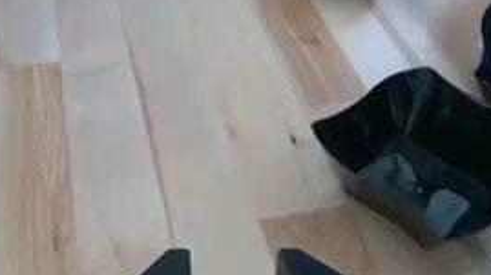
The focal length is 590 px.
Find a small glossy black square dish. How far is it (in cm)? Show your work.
Position in the image: (437, 159)
Edge pixels: (367, 206), (479, 104)
Size in pixels = sqrt((479 - 367)^2 + (206 - 104)^2) = 151 px
Real size ≈ 7.7 cm
Depth = focal length * real size / size in pixels = 590 * 7.7 / 151 = 30.1 cm
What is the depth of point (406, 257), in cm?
27.2
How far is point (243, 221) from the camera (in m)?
0.29
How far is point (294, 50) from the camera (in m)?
0.38
